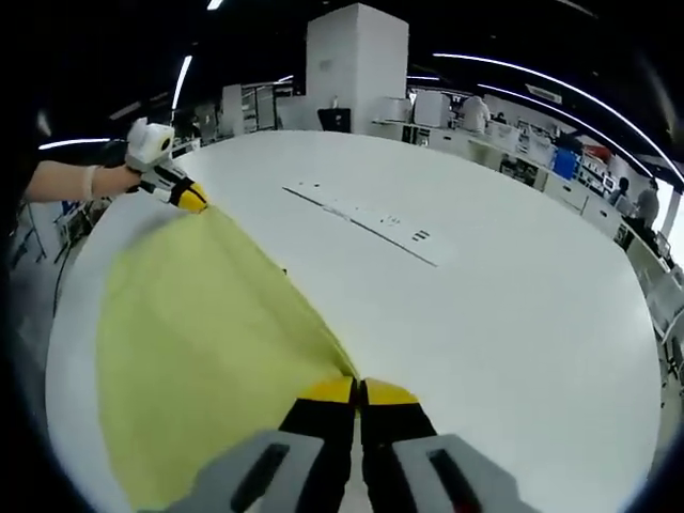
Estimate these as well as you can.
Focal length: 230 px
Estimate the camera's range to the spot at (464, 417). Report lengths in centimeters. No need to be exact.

11 centimeters

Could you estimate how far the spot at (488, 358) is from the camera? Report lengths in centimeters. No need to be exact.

14 centimeters

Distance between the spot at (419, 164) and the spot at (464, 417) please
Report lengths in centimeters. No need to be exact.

58 centimeters

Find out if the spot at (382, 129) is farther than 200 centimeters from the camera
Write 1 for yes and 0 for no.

1

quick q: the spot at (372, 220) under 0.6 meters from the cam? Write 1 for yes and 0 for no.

1

